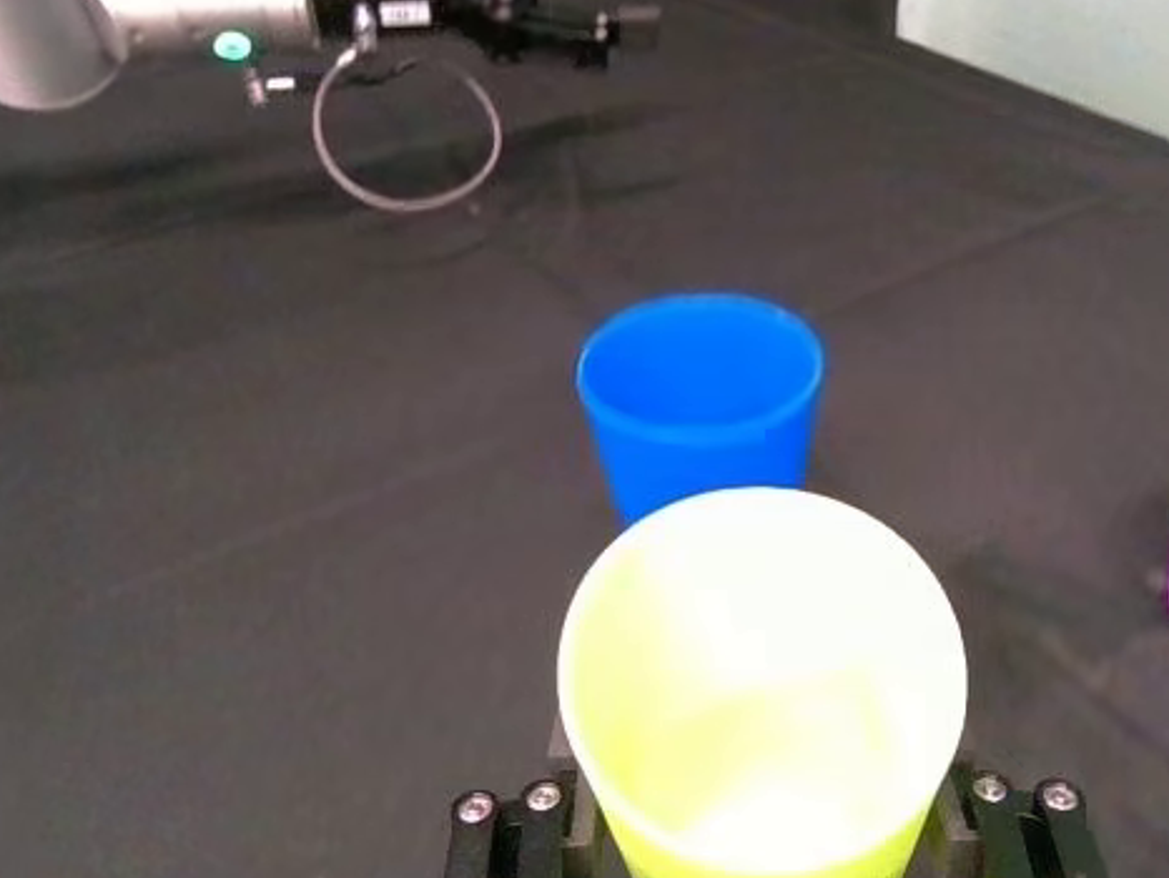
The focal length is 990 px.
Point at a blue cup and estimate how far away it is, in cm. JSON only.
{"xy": [698, 387], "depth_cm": 29.7}
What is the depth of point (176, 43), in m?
0.41
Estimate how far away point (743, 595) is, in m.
0.17
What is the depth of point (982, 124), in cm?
58.4
